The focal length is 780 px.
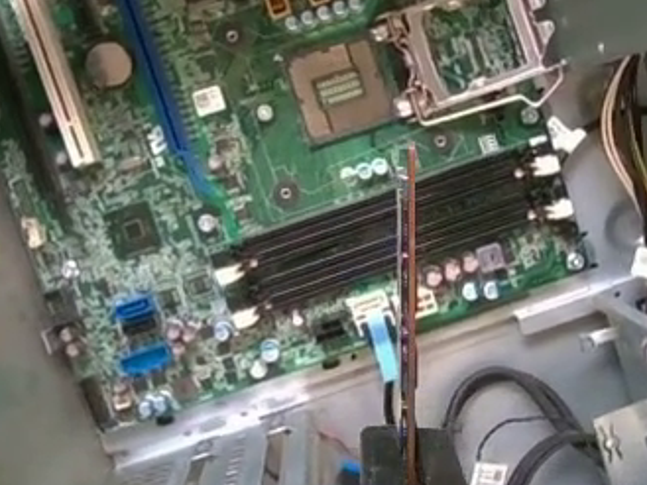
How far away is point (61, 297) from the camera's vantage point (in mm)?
355

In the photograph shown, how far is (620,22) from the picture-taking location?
26.2cm

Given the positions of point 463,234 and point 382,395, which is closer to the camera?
point 463,234

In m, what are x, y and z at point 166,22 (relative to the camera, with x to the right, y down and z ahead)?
(-0.070, -0.099, 0.348)

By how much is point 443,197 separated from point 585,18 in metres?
0.102

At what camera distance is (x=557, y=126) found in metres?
0.362

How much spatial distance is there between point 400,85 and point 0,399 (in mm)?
211

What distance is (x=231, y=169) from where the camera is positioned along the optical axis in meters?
0.356

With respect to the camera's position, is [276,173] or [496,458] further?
[496,458]

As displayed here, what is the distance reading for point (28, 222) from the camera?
0.357 meters

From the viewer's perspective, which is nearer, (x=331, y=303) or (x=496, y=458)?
(x=331, y=303)

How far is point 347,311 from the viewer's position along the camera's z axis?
1.191ft

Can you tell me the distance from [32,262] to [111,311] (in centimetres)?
4.2

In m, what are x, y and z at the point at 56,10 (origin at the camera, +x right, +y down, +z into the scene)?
(-0.118, -0.103, 0.344)

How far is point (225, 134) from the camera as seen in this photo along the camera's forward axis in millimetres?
354

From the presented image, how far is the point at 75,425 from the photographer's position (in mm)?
357

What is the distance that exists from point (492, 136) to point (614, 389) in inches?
5.63

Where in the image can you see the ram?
(408, 303)
